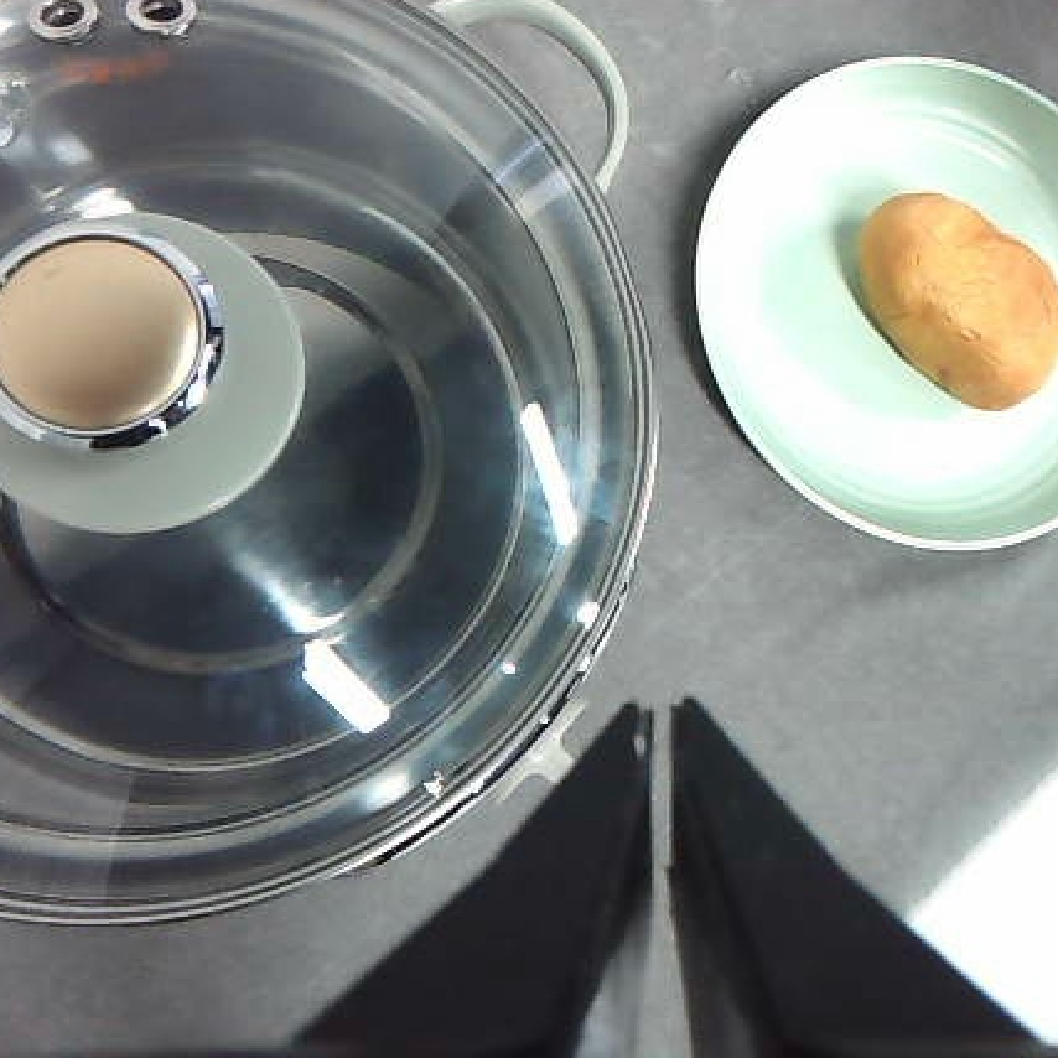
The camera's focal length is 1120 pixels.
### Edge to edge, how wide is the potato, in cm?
about 6 centimetres

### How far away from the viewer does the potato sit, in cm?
about 43 centimetres

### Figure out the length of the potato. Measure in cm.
about 9 centimetres

